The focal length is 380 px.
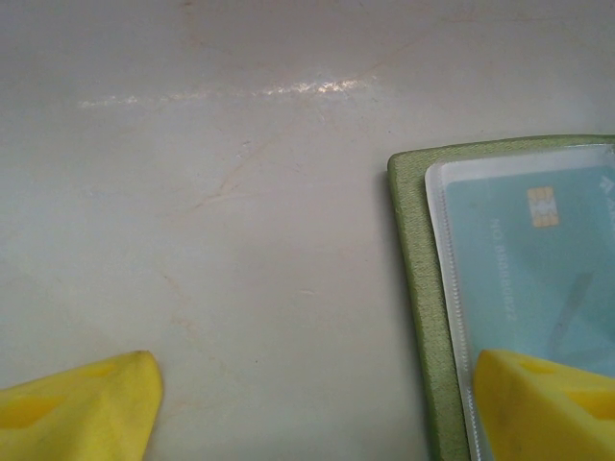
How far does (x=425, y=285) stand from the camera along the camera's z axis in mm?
100

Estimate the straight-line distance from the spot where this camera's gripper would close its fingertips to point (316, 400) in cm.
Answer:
1.3

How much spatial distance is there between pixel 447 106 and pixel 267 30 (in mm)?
60

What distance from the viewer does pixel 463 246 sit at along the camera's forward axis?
0.330 ft

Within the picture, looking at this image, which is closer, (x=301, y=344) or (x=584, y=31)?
(x=301, y=344)

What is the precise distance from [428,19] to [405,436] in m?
0.126

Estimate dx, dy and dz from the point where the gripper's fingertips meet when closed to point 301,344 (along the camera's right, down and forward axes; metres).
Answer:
(-0.003, -0.004, 0.008)

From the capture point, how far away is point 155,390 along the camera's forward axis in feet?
0.308

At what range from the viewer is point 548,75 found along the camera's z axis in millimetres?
124

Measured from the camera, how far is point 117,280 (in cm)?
9.7

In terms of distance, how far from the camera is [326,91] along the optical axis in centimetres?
11.2

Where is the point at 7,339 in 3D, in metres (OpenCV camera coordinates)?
(-0.074, 0.027, 0.092)

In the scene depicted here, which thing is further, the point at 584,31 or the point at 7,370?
the point at 584,31

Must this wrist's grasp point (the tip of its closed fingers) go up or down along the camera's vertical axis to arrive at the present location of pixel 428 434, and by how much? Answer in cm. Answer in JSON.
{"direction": "down", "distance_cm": 2.1}

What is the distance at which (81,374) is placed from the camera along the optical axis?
7.9 cm

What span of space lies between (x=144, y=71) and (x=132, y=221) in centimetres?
4.3

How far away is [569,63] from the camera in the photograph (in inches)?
4.94

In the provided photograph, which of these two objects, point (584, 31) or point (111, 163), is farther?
point (584, 31)

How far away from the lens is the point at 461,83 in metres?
0.119

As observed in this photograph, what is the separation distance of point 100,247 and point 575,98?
0.153 metres

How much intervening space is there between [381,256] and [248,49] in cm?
7.2

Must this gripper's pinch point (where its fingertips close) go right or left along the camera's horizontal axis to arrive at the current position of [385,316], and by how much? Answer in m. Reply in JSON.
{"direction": "right", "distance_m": 0.020}

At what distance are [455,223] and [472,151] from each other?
0.022 meters

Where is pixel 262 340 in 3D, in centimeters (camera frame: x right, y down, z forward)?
(-1.2, 2.9, 10.0)

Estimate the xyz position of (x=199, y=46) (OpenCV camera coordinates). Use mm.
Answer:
(-31, -53, 109)
